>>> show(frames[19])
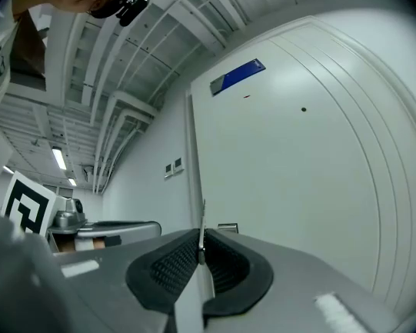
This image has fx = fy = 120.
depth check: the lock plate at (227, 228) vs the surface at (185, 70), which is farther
The surface at (185, 70)

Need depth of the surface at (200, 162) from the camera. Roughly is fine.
Roughly 0.48 metres

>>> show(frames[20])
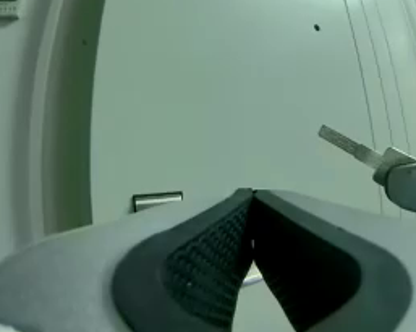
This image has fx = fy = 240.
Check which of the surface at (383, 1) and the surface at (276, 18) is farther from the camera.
The surface at (383, 1)

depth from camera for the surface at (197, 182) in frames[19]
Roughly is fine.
Roughly 0.55 metres

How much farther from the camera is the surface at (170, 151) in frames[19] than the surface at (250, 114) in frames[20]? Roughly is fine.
0.38 metres

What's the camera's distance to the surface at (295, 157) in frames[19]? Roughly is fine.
Roughly 0.28 metres

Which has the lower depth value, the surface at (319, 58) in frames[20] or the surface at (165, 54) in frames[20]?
The surface at (165, 54) in frames[20]

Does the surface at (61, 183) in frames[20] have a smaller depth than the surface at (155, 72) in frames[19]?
Yes

